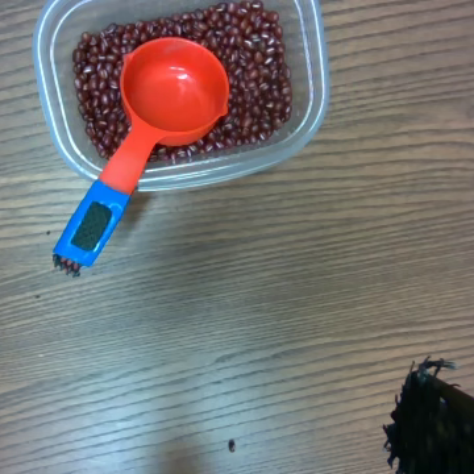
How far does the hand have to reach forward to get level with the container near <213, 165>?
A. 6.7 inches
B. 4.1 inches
A. 6.7 inches

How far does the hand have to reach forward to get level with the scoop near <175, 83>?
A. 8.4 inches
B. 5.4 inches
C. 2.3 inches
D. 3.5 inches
A. 8.4 inches

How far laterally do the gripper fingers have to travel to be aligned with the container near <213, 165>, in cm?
1.0 centimeters to the right

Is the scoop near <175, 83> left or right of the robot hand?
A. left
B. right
A. left

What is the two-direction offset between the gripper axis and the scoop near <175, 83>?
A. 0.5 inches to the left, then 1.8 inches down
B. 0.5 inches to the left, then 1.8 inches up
B. 0.5 inches to the left, then 1.8 inches up

